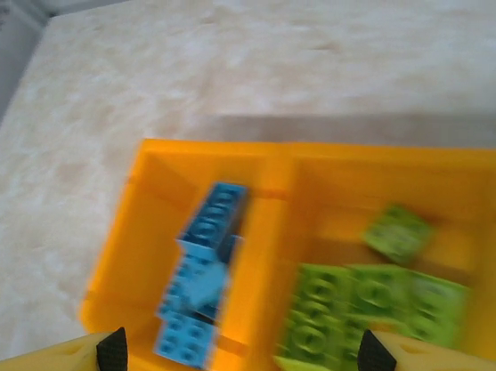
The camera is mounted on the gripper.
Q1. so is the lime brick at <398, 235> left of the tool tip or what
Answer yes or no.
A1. no

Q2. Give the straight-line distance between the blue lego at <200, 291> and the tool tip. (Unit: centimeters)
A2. ~15.0 cm

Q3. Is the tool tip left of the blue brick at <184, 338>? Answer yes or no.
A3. no

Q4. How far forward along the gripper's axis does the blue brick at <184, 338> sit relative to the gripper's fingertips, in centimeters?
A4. ~11.5 cm

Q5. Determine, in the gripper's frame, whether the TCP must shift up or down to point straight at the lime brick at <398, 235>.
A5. down

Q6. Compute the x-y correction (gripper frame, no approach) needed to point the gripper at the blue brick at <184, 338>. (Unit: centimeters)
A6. left: 3.9 cm, then down: 11.1 cm

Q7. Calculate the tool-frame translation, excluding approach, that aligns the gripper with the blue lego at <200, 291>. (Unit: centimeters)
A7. left: 2.7 cm, then down: 7.7 cm

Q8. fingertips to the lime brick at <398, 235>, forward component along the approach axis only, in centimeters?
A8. ~12.6 cm

